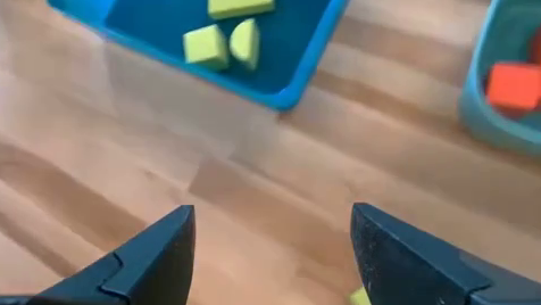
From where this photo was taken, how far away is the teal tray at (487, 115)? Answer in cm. 22.2 cm.
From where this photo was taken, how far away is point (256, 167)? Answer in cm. 32.7 cm.
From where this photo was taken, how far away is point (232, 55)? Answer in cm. 35.0 cm.
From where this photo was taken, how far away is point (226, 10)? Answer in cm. 34.1 cm.
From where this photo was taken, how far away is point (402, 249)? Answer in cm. 8.0 cm.
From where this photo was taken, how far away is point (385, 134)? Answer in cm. 31.4 cm.
